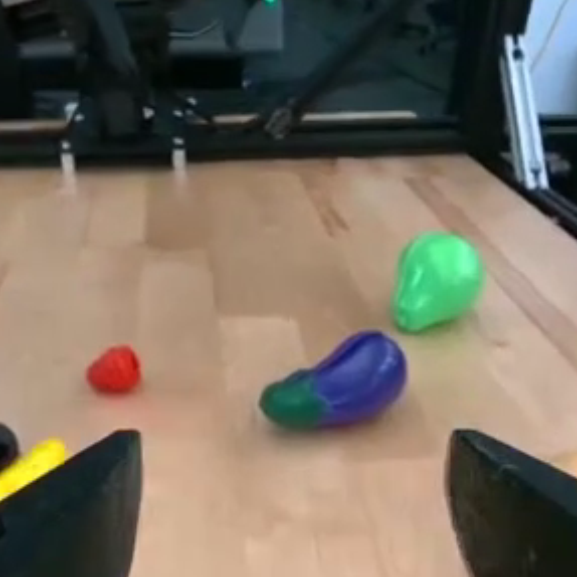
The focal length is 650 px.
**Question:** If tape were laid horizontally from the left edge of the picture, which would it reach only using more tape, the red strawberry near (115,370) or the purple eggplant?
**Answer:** The purple eggplant

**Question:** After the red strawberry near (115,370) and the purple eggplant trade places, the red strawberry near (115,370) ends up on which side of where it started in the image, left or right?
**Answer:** Right

